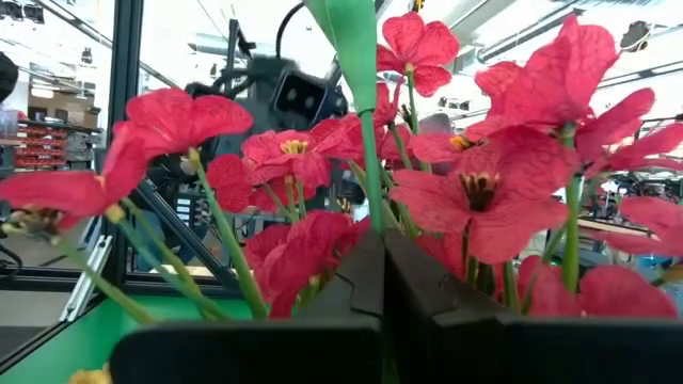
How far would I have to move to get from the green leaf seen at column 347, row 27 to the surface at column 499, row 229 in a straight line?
3.3 inches

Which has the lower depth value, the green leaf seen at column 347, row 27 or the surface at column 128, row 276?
the green leaf seen at column 347, row 27

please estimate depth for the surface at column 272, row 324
1.4 inches

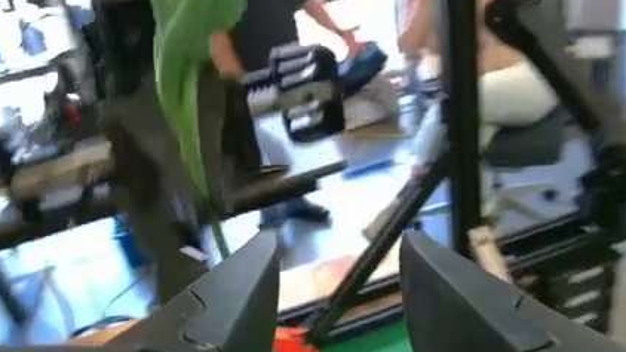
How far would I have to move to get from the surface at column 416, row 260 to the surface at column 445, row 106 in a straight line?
18.2 inches

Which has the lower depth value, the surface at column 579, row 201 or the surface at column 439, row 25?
the surface at column 439, row 25

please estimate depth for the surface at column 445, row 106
20.8 inches

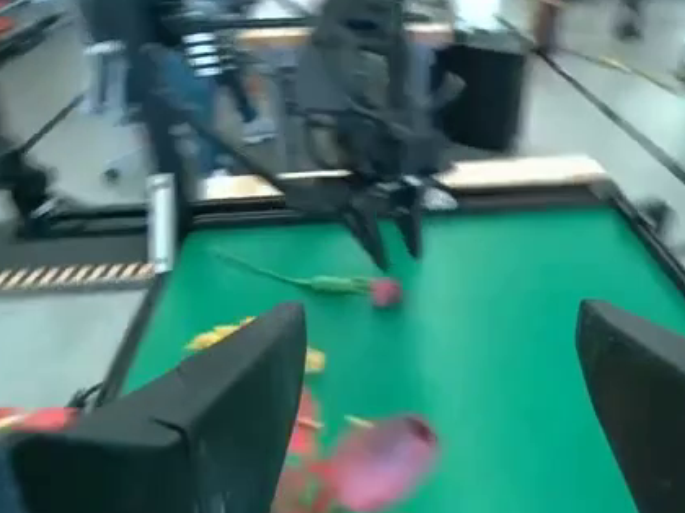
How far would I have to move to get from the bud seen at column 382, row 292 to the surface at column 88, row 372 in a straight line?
57.3 inches

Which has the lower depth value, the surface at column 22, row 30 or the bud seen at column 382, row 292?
the bud seen at column 382, row 292

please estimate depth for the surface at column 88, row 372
71.4 inches

